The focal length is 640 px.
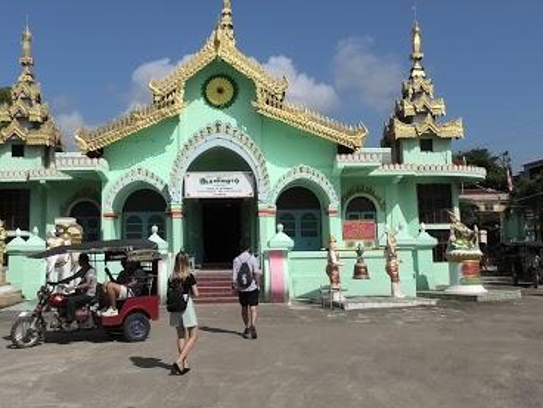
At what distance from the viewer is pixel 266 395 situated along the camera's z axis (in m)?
7.05

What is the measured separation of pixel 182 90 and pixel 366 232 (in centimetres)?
773

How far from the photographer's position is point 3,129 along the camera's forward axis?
2277 centimetres

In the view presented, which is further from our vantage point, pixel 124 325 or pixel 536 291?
pixel 536 291

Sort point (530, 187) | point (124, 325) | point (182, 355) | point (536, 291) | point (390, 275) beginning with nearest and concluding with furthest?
point (182, 355) → point (124, 325) → point (390, 275) → point (536, 291) → point (530, 187)

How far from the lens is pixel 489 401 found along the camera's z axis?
6843 millimetres

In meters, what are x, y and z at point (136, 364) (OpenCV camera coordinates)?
(-1.87, 2.21, 8.83)

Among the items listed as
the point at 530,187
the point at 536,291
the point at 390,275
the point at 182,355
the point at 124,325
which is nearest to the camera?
the point at 182,355

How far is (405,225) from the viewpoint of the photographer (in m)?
22.4

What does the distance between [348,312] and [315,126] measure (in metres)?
6.58

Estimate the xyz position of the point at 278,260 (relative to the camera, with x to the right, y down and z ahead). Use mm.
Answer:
(169, 1530, 17348)

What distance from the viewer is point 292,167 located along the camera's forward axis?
19.8m

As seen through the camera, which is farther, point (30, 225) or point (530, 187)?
point (530, 187)

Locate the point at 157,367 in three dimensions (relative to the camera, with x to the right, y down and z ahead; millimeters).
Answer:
(-1545, 2193, 8606)

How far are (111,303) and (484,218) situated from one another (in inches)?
1616

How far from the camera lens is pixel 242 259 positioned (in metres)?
11.0

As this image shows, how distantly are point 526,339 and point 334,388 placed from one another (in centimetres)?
510

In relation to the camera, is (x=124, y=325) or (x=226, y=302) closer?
(x=124, y=325)

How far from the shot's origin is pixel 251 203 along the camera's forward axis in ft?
68.4

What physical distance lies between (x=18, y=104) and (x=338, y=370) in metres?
18.9

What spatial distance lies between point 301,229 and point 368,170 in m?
2.89

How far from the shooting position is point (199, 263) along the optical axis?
21184mm

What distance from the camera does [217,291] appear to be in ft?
58.9
